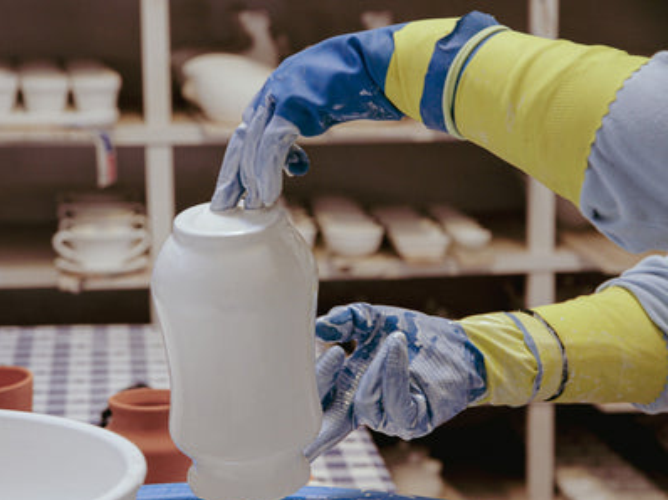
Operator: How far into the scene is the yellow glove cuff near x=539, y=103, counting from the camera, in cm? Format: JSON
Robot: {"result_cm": 135.5}
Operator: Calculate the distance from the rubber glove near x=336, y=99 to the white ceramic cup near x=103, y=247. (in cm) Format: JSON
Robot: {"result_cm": 136.0}
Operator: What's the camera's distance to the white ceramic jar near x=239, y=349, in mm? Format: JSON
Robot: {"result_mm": 1217}
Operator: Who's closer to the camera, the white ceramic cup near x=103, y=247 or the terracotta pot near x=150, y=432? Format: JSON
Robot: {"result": "terracotta pot"}
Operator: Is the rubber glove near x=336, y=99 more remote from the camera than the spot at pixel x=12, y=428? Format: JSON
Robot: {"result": true}
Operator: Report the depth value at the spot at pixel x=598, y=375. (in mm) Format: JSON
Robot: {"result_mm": 1673}
